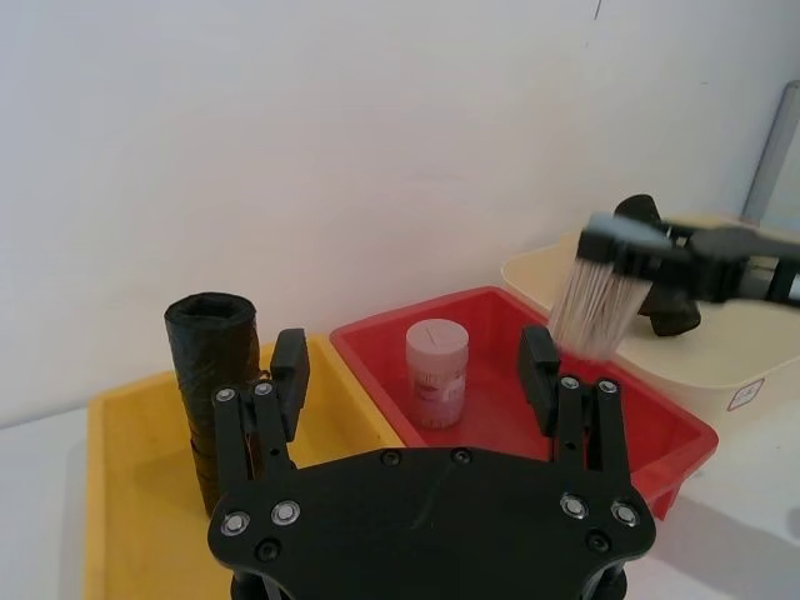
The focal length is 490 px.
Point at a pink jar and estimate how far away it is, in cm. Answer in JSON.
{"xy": [438, 343], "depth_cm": 39.8}
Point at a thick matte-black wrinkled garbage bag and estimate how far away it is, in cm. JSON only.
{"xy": [213, 331], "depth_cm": 26.5}
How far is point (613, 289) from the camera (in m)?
0.263
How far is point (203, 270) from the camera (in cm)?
43.8
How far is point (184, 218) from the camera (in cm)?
41.2
